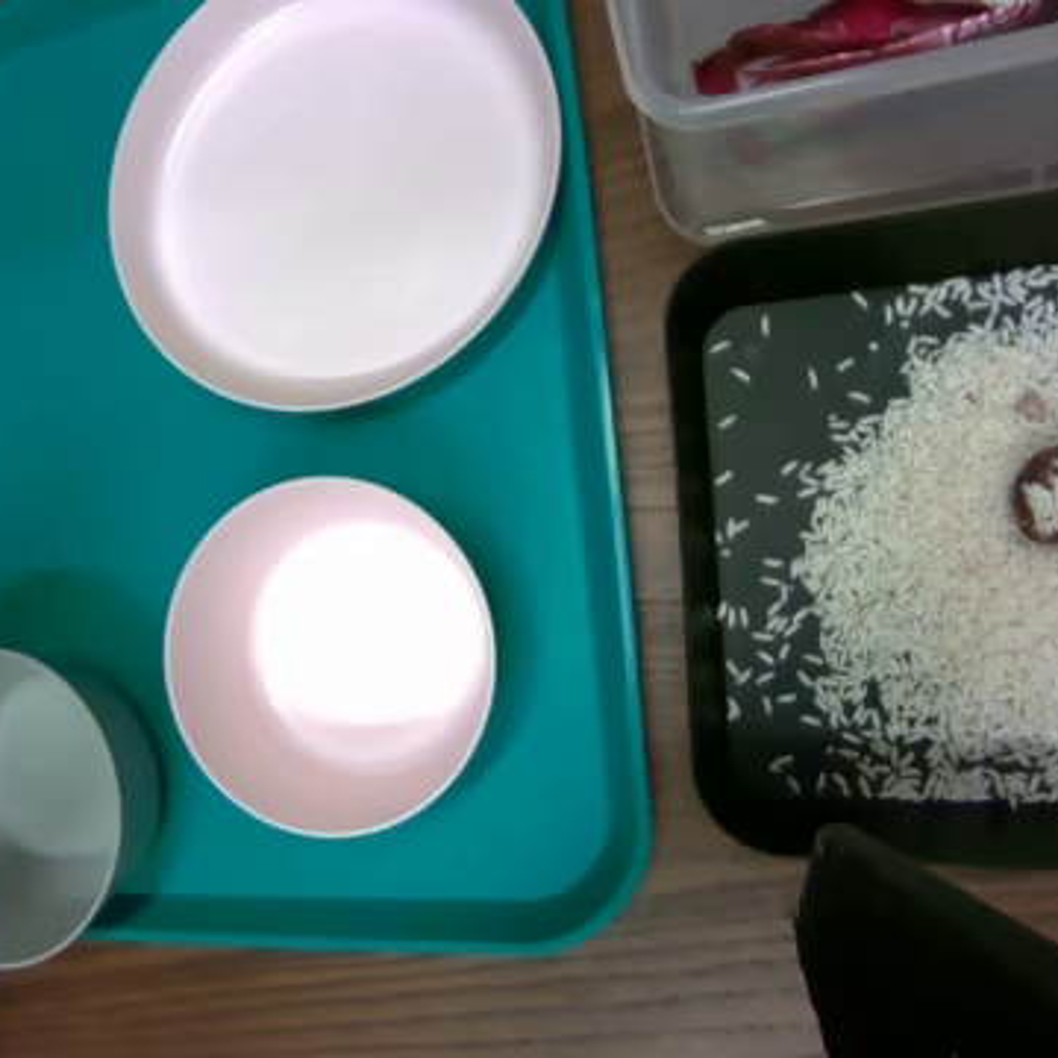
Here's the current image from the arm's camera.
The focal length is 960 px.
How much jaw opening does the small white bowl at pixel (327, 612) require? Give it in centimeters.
Roughly 11.7 cm
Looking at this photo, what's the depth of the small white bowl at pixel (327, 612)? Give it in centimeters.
Roughly 35.7 cm
